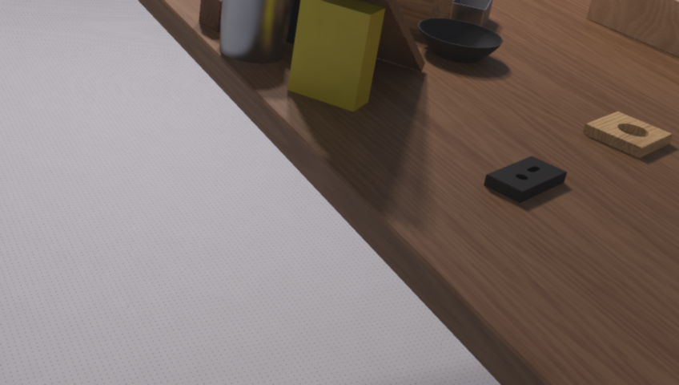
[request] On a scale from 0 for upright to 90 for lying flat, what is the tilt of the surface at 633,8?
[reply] 0 degrees
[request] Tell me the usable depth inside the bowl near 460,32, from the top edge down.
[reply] 2.2 centimeters
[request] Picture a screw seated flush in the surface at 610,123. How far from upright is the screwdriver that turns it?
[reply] 0 degrees
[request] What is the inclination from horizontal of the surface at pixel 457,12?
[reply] 90 degrees
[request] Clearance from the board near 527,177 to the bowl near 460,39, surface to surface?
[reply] 23.3 centimeters
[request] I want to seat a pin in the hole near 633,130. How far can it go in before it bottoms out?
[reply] 0.8 centimeters
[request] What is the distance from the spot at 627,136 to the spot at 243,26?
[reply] 37.4 centimeters
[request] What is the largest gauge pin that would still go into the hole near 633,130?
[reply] 3.0 centimeters
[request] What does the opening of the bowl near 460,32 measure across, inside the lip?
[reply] 9.1 centimeters
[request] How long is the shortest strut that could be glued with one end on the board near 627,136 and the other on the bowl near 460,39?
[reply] 15.2 centimeters
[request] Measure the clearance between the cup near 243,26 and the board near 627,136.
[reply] 29.9 centimeters
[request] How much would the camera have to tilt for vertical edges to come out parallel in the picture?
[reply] 26 degrees
